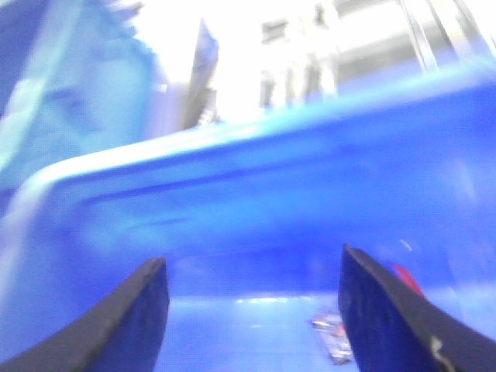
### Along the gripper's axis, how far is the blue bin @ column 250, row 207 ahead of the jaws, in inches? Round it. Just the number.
5

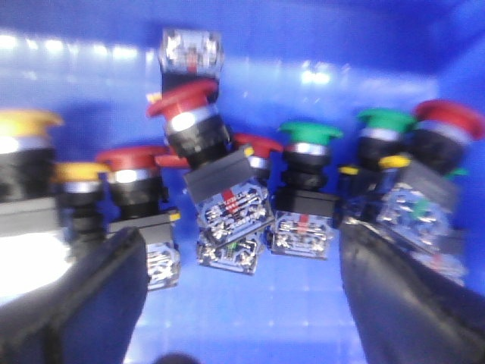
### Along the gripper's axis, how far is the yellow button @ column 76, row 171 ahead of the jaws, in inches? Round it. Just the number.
3

